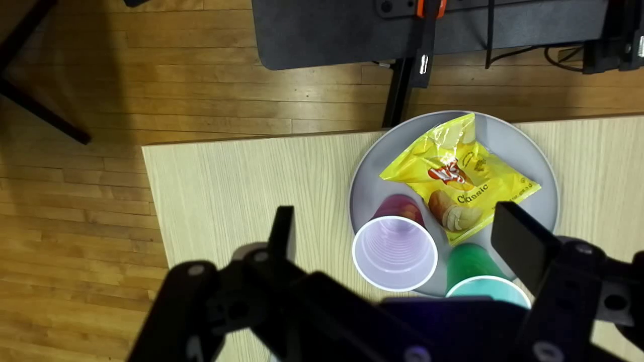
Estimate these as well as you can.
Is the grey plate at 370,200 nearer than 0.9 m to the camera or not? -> Yes.
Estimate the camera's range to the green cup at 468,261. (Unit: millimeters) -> That's 457 mm.
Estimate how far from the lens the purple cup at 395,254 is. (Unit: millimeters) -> I'd estimate 498 mm.
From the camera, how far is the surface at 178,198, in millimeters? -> The camera is 587 mm from the surface at 178,198.
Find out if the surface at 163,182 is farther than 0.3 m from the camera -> Yes.
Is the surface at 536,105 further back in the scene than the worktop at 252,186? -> Yes.
